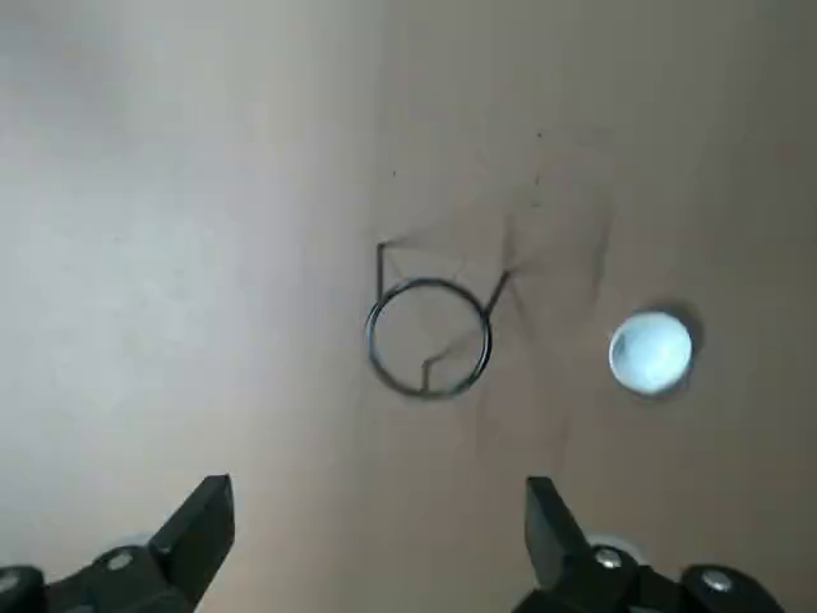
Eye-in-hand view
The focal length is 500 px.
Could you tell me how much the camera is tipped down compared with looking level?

74 degrees.

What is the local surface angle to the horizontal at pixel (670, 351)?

27 degrees.

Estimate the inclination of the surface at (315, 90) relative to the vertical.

90 degrees.

